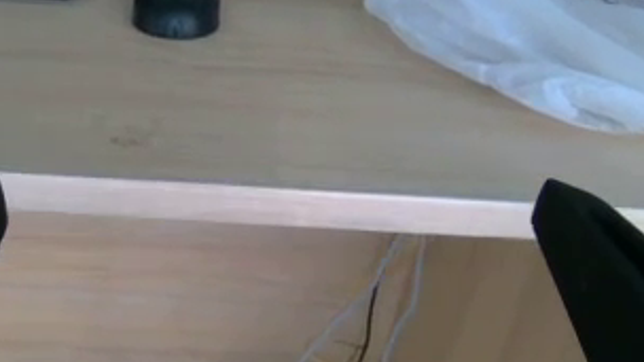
Operator: So how far away from us is point x=185, y=83 in this picture, in inches? Roughly is fine. Answer in a sentence.
Robot: The camera is separated from point x=185, y=83 by 13 in.
Operator: Estimate the camera's range to point x=43, y=64. (Unit: inches) Roughly is fine. Answer in a sentence.
Robot: Along the camera's viewing axis, point x=43, y=64 is 13 in out.
Operator: How much more depth does point x=509, y=316 have than point x=596, y=337, in inches? Roughly is fine. Answer in a sentence.
Robot: The front-to-back separation from point x=596, y=337 back to point x=509, y=316 is 20 in.
Operator: If you measured straight from point x=185, y=83 to point x=43, y=64 with a ruler, what would you get, in inches? Roughly is fine. Answer in a sentence.
Robot: The segment joining point x=185, y=83 and point x=43, y=64 has a length of 3 in.
Operator: point x=20, y=13 or point x=445, y=314 nearer to camera
Answer in a sentence.
Robot: Point x=20, y=13 and point x=445, y=314 differ in depth, and the closer of them is point x=20, y=13.
Operator: Estimate the camera's range to point x=166, y=145. (Unit: inches) Roughly is fine. Answer in a sentence.
Robot: The distance between the camera and point x=166, y=145 comes out to 11 in.
